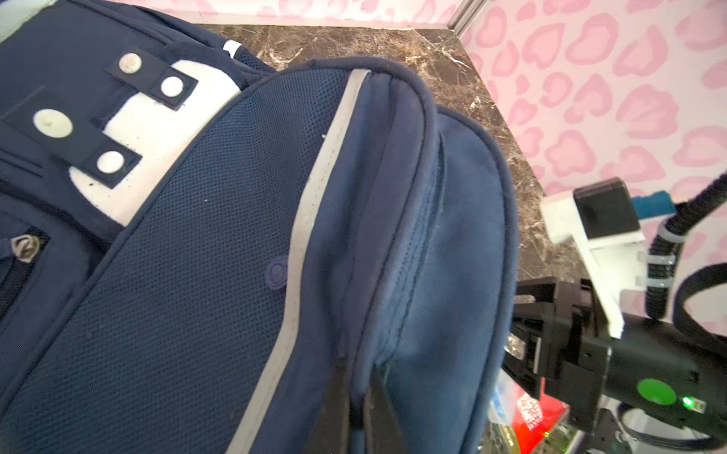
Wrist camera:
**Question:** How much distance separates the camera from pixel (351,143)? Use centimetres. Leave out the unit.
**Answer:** 12.1

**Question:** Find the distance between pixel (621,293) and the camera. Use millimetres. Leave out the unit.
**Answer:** 174

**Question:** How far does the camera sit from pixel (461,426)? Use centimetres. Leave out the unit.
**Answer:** 8.1

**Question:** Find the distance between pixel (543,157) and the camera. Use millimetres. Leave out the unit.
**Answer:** 571

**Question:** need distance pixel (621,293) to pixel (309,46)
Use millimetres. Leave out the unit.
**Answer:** 460

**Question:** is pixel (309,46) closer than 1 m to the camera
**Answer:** Yep.

